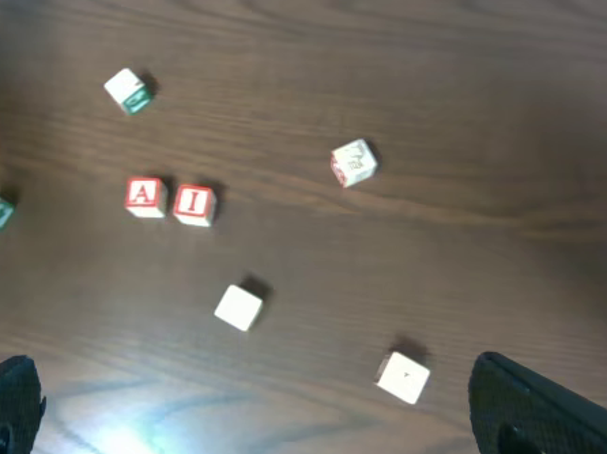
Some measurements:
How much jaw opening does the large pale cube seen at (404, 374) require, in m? 0.035
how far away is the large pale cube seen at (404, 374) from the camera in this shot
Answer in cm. 35.3
